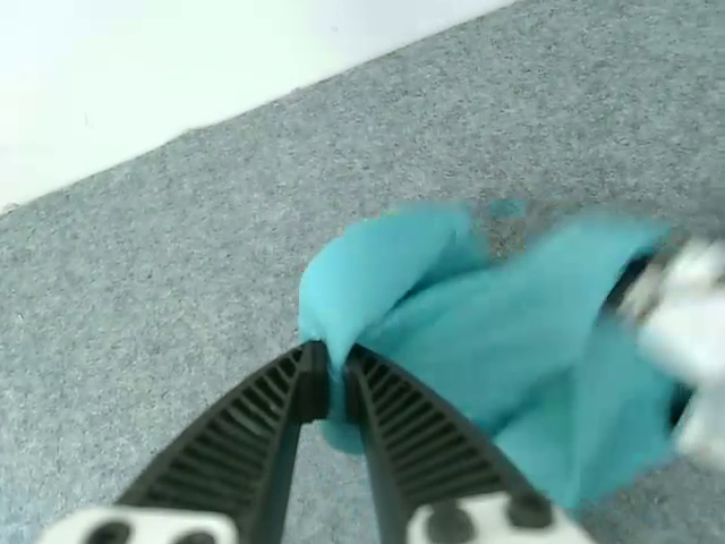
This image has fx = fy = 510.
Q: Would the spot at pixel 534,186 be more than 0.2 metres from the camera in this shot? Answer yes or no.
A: Yes
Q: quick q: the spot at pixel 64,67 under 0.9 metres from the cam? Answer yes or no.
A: Yes
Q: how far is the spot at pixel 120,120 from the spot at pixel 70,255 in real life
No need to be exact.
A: 0.12 metres
